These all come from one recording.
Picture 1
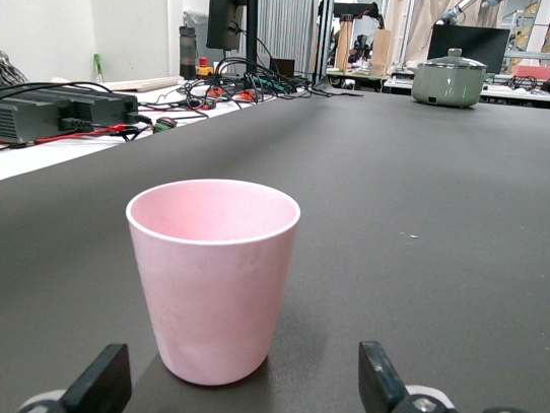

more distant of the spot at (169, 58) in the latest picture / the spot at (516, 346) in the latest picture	the spot at (169, 58) in the latest picture
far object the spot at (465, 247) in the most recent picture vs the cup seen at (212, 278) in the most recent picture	the spot at (465, 247) in the most recent picture
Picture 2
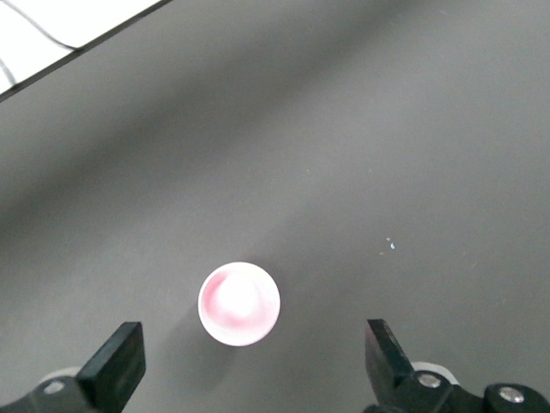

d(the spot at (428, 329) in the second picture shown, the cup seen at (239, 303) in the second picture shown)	27 cm
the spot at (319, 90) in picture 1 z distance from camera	162 cm
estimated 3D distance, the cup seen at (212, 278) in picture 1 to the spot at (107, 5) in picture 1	310 cm
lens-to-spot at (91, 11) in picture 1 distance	271 cm
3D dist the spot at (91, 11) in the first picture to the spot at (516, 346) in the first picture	319 cm
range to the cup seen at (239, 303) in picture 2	36 cm
